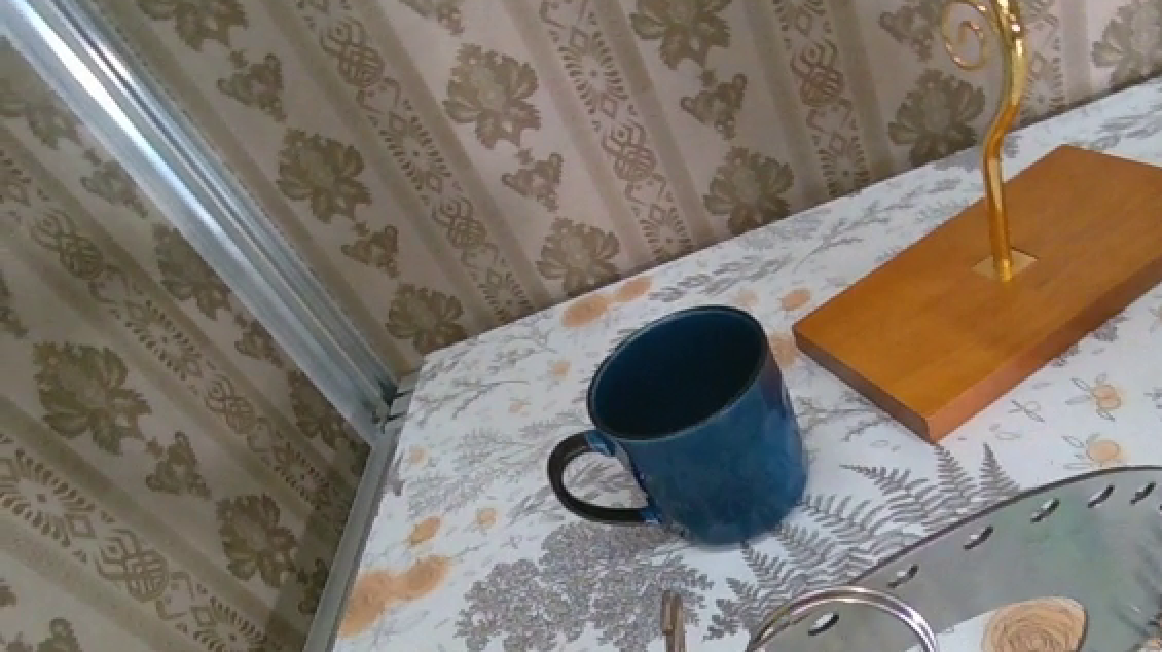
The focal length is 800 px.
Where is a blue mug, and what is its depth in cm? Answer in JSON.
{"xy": [687, 404], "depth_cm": 41.5}
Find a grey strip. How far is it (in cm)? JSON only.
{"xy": [62, 33], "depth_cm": 48.6}
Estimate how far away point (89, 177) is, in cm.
49.9
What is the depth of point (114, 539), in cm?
43.9
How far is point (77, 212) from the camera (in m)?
0.483
